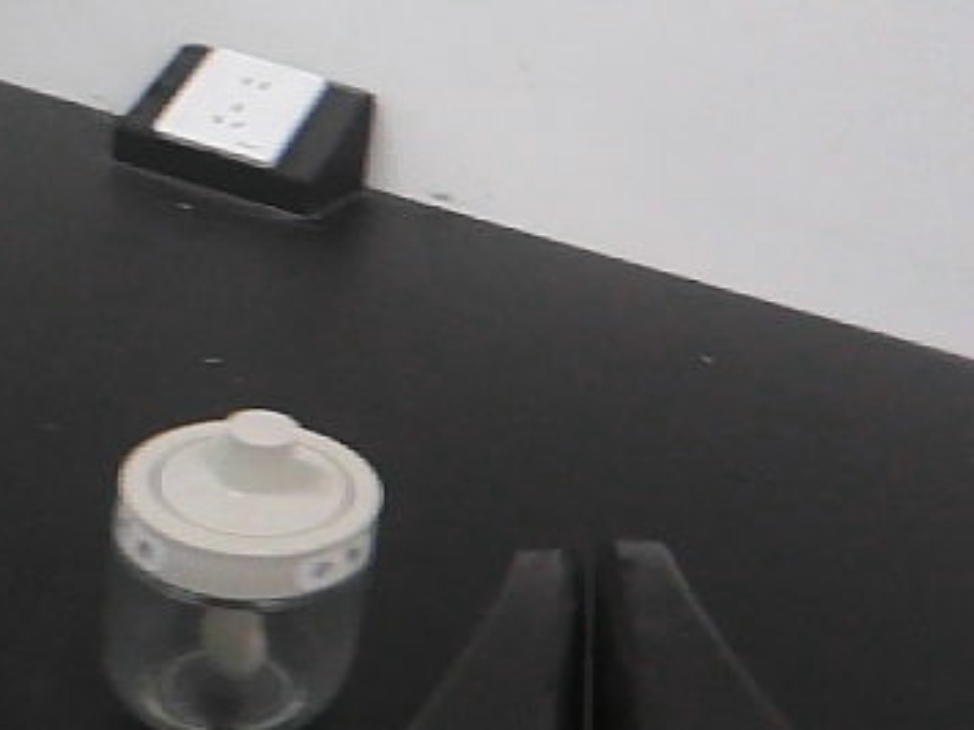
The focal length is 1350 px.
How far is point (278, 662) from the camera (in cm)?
42.2
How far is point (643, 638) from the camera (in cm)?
9.9
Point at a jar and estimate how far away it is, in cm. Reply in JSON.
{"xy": [245, 514], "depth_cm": 41.6}
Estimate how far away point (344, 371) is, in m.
0.699
